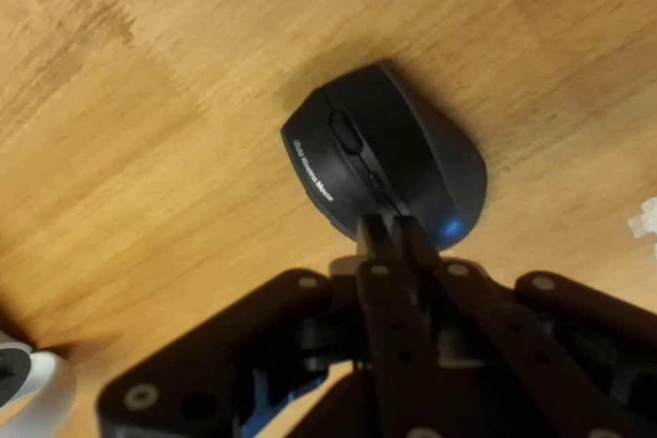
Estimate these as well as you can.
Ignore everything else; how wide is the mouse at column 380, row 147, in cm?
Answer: I'd put it at 8.9 cm.
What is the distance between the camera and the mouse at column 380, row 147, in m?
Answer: It's 0.197 m away.
